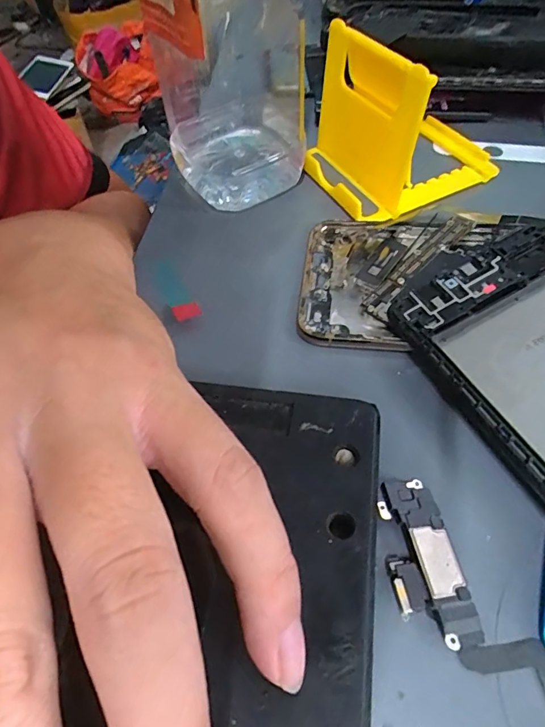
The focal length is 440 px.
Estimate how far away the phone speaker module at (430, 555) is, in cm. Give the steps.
Opposite edges: (390, 479), (454, 652)
Real span ≈ 5.2 cm
Span in pixels = √((454 − 390)² + (652 − 479)²) = 184 px
Distance = focal length × real span / span in pixels = 440 × 5.2 / 184 = 12.4 cm
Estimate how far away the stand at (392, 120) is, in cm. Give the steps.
Opposite edges: (331, 22), (451, 195)
Real span ≈ 10.0 cm
Span in pixels = √((451 − 331)² + (195 − 22)²) = 211 px
Distance = focal length × real span / span in pixels = 440 × 10.0 / 211 = 20.9 cm
